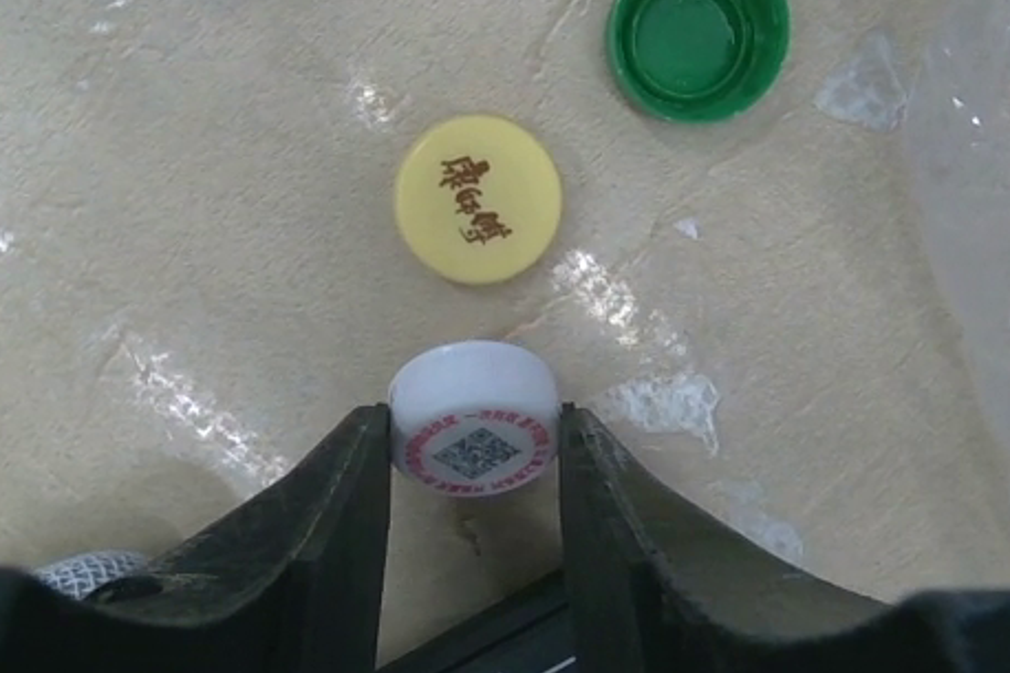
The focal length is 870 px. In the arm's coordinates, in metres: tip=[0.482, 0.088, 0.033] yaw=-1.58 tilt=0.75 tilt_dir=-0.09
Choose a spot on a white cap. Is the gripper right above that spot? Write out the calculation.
White cap: pixel (473, 402)
Going straight down, the gripper lands at: (474, 426)
Offset right in the image ≈ 0.000 m
Offset up in the image ≈ 0.007 m
Image right, in the arm's axes = (cos(yaw), sin(yaw)) = (cos(-1.58), sin(-1.58)) = (-0.009, -1.000)
Image up, in the arm's axes = (-sin(yaw), cos(yaw)) = (1.000, -0.009)
Move = offset right · image right + offset up · image up = 0.000 · (-0.009, -1.000) + 0.007 · (1.000, -0.009) = (0.007, 0.000) m
Goal = tip + move = (0.482, 0.088) + (0.007, 0.000) = (0.489, 0.088) m
Distance to move = √(0.007² + 0.000²) = 0.007 m
Lined up (within 0.02 m)? 0.007 < 0.02, so yes
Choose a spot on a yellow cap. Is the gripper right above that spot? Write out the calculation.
Yellow cap: pixel (477, 182)
Going straight down, the gripper lands at: (474, 426)
Offset right in the image ≈ 0.002 m
Offset up in the image ≈ 0.042 m
Image right, in the arm's axes = (cos(yaw), sin(yaw)) = (cos(-1.58), sin(-1.58)) = (-0.009, -1.000)
Image up, in the arm's axes = (-sin(yaw), cos(yaw)) = (1.000, -0.009)
Move = offset right · image right + offset up · image up = 0.002 · (-0.009, -1.000) + 0.042 · (1.000, -0.009) = (0.042, -0.002) m
Goal = tip + move = (0.482, 0.088) + (0.042, -0.002) = (0.524, 0.086) m
Distance to move = √(0.042² + (-0.002)²) = 0.042 m
Lined up (within 0.02 m)? 0.042 ≥ 0.02, so no
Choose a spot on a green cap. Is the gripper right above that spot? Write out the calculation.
Green cap: pixel (697, 31)
Going straight down, the gripper lands at: (474, 426)
Offset right in the image ≈ 0.040 m
Offset up in the image ≈ 0.068 m
Image right, in the arm's axes = (cos(yaw), sin(yaw)) = (cos(-1.58), sin(-1.58)) = (-0.009, -1.000)
Image up, in the arm's axes = (-sin(yaw), cos(yaw)) = (1.000, -0.009)
Move = offset right · image right + offset up · image up = 0.040 · (-0.009, -1.000) + 0.068 · (1.000, -0.009) = (0.068, -0.041) m
Goal = tip + move = (0.482, 0.088) + (0.068, -0.041) = (0.550, 0.047) m
Distance to move = √(0.068² + (-0.041)²) = 0.079 m
Lined up (within 0.02 m)? 0.079 ≥ 0.02, so no
